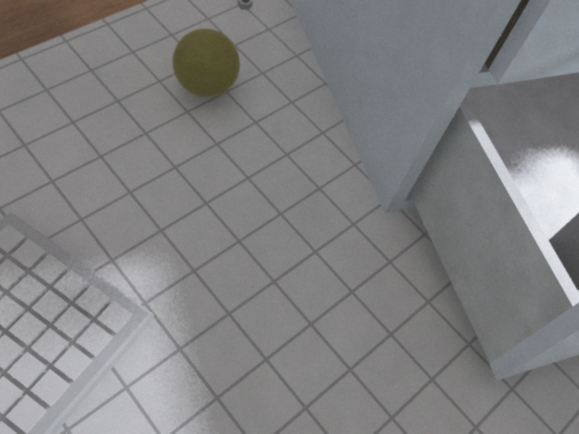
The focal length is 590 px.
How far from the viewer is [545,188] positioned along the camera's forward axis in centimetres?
49.9

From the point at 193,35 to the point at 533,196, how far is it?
12.27 inches

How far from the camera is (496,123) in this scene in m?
0.530

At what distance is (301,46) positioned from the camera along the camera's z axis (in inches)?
22.32

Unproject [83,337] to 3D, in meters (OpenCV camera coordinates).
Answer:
(-0.132, 0.077, 0.378)

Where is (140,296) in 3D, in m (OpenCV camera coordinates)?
(-0.105, 0.056, 0.416)

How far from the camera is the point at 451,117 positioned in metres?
0.384

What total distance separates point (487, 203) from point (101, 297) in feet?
0.858

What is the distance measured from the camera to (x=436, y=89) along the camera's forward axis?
37.3 centimetres

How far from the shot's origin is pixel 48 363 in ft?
1.215

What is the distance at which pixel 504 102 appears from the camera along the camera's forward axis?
54.5 cm

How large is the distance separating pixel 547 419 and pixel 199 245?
0.279 meters

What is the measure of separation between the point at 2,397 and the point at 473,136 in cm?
33.4

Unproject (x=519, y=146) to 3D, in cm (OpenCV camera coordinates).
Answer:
(20.4, -6.3, 52.0)

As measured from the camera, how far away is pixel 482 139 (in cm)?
37.8

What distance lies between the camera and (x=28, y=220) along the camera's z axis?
0.433 meters
